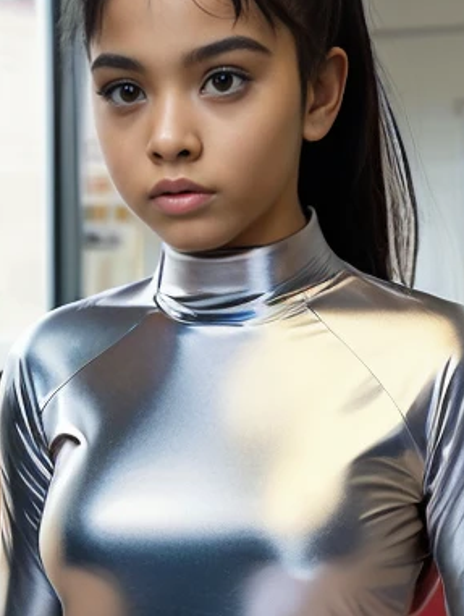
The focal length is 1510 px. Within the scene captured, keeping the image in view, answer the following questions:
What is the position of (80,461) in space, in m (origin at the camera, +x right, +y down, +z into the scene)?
(-0.10, 0.10, 1.02)

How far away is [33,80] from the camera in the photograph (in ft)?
18.1

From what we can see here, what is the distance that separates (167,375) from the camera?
1.04 meters

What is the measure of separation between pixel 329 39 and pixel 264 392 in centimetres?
26

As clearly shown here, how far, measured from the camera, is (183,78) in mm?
982

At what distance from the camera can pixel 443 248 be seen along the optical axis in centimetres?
622

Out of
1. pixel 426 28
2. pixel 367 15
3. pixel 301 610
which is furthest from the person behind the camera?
pixel 426 28

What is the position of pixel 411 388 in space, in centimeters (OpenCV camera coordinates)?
(12, 5, 98)

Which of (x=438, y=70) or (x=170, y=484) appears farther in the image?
(x=438, y=70)

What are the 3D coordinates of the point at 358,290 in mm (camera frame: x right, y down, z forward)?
(89, -12, 1058)

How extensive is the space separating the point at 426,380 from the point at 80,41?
390 millimetres

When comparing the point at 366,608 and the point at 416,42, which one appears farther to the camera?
the point at 416,42

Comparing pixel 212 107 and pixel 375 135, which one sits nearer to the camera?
pixel 212 107

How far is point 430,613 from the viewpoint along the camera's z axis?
200cm

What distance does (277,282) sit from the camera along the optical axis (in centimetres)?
105

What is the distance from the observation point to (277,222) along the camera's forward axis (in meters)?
1.07

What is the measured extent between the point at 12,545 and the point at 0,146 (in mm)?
4340

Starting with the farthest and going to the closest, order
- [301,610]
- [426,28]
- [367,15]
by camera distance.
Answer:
1. [426,28]
2. [367,15]
3. [301,610]

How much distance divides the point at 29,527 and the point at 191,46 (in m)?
0.36

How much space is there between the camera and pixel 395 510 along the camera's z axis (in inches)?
38.0

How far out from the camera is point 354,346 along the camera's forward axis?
1012 millimetres

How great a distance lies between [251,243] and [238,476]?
0.59ft

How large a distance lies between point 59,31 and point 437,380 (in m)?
0.44
